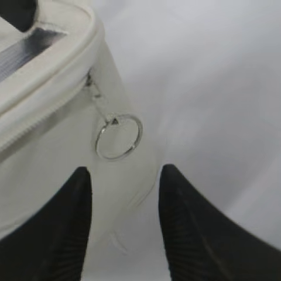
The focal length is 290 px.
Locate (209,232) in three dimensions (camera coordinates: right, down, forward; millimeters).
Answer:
(17, 23, 75)

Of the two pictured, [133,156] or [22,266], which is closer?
[22,266]

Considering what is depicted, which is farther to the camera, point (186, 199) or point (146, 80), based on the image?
point (146, 80)

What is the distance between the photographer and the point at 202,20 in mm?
260

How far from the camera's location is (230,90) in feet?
0.697

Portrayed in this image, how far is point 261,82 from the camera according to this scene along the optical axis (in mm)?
208

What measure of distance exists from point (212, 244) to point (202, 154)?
12.8 cm

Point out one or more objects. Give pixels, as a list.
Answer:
- zipper (16, 138)

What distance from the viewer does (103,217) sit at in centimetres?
18.6

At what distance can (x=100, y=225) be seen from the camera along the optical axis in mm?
186

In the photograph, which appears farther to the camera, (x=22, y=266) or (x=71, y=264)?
(x=71, y=264)

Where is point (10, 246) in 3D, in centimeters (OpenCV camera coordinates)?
(-3.0, 2.5, 6.7)

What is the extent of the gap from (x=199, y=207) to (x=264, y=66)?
16.4cm

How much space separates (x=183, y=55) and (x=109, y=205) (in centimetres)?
14.0

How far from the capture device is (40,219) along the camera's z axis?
0.080 m

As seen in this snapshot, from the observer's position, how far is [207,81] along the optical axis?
22.3 cm

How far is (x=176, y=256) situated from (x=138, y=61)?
7.79 inches

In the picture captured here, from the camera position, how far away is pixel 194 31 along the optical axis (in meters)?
0.256
